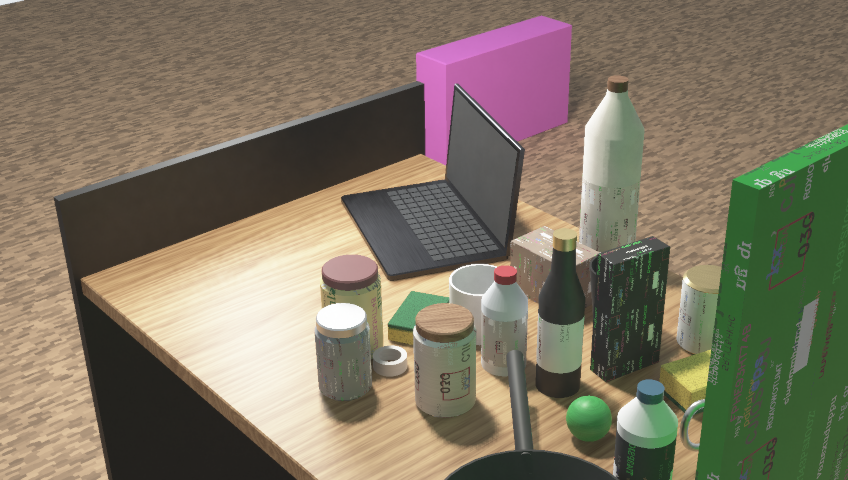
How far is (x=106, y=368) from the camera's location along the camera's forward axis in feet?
6.209

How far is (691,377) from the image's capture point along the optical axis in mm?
1467

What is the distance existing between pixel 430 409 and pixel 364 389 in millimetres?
99

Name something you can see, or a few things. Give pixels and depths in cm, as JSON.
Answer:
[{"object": "bottle", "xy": [503, 321], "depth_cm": 150.3}]

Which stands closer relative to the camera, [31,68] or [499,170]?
[499,170]

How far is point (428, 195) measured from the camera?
2008 millimetres

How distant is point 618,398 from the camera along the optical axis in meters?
1.498

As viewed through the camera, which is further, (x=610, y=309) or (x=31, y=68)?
(x=31, y=68)

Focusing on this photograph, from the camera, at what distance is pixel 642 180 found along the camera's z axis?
3625 mm

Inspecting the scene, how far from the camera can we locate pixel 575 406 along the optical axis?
1.402 metres

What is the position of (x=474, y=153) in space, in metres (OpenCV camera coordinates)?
(0.085, -0.146, 1.918)

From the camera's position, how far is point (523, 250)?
169.3cm

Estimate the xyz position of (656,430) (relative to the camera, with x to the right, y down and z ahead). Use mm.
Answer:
(260, 213, 1265)

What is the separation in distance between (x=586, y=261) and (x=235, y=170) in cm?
63.5

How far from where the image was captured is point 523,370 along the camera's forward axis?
1.445m

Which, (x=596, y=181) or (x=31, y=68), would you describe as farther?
(x=31, y=68)

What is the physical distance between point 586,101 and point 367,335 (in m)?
2.905

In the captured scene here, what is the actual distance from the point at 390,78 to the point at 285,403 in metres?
3.094
